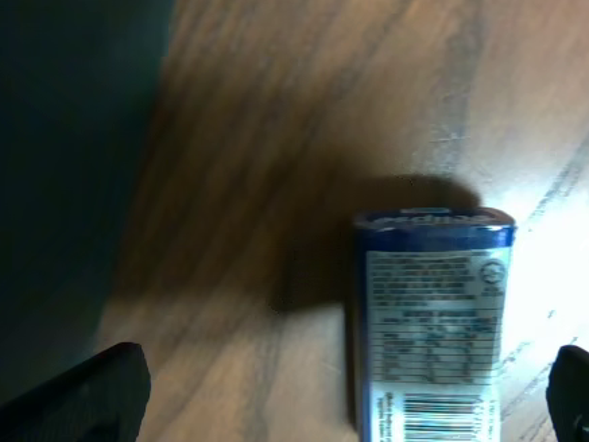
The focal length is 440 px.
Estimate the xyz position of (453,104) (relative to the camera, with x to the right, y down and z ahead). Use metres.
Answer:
(0.043, -0.031, 0.113)

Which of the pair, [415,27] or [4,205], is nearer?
[415,27]

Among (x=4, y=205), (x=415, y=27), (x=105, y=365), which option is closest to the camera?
(x=105, y=365)

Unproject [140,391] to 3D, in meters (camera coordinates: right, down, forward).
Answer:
(-0.033, 0.037, 0.099)

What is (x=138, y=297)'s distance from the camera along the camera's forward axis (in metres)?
0.134

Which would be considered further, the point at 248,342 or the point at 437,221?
the point at 248,342

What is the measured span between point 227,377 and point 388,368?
0.054 metres

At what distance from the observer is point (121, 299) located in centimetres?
13.4

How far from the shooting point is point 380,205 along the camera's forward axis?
121mm

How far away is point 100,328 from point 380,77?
0.109 metres

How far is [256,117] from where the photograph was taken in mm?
119

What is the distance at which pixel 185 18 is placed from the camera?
4.51 inches

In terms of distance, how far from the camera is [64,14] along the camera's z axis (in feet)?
0.382

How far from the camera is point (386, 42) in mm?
111

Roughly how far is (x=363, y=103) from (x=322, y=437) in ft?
0.342

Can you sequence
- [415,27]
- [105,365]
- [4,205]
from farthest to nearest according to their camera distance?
[4,205] → [415,27] → [105,365]

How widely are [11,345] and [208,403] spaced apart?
0.200 ft

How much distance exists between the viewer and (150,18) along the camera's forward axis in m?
0.114

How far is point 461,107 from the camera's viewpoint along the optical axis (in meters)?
0.113

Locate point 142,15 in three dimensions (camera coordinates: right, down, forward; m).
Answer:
(-0.038, -0.052, 0.114)

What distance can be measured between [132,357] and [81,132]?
64mm

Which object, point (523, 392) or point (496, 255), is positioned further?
point (523, 392)

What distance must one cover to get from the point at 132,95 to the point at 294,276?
0.066 meters
